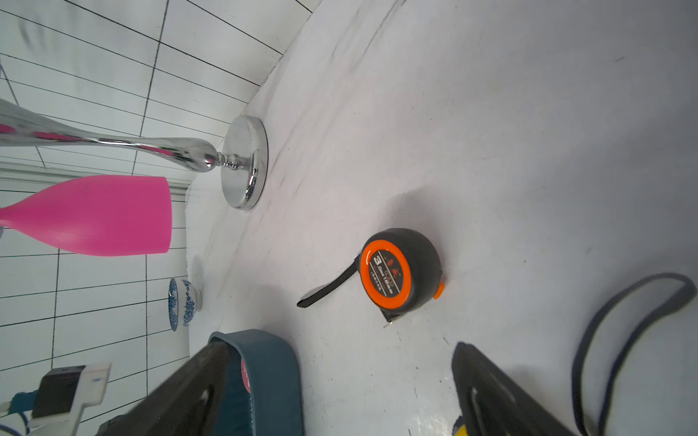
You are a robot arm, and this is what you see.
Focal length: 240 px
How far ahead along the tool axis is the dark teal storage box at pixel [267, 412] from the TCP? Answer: Approx. 0.083m.
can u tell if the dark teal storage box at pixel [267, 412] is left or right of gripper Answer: Looks like left.
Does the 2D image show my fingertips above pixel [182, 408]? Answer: Yes.
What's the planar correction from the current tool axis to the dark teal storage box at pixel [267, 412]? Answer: Move the gripper 0.077m to the left and 0.201m down.
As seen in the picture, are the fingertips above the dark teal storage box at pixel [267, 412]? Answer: Yes.
